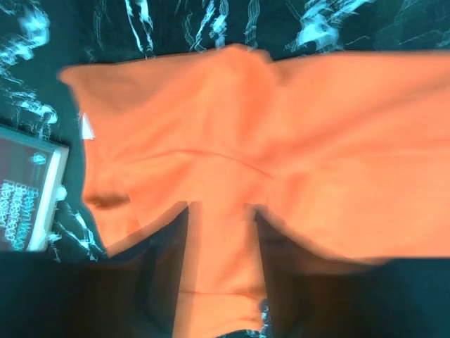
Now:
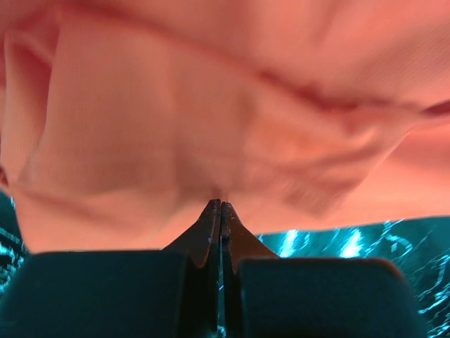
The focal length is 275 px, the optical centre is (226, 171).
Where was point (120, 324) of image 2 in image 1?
on the gripper
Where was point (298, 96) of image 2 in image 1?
[245, 167]
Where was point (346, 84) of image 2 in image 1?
[266, 160]
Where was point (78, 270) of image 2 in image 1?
on the gripper
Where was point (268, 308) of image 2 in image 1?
on the gripper
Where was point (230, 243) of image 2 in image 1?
on the gripper
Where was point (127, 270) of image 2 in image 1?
on the gripper
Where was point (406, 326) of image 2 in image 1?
on the gripper
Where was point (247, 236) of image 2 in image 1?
on the gripper
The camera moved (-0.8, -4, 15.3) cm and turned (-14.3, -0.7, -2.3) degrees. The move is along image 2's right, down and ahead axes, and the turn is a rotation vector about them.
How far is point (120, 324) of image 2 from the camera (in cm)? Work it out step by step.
Same point in image 1: it moves with the camera, so can't triangulate
Depth ~ 2.9 cm
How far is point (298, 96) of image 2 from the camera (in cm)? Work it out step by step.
Same point in image 1: (245, 167)
Lens distortion: small
Corrected for the turn = (245, 167) rotated by (14.3, 0.7, 2.3) degrees = (251, 97)
Parallax in x = 251 - 298 = -47 px
Pixels from centre = 251 - 226 = 25 px
Depth = (focal length * move right - pixels from centre * move ahead) / parallax = (275 * (-0.8) - 25 * 15.3) / (-47) = (-220 - 382.5) / (-47) = -602.5 / (-47) = 12.8 cm
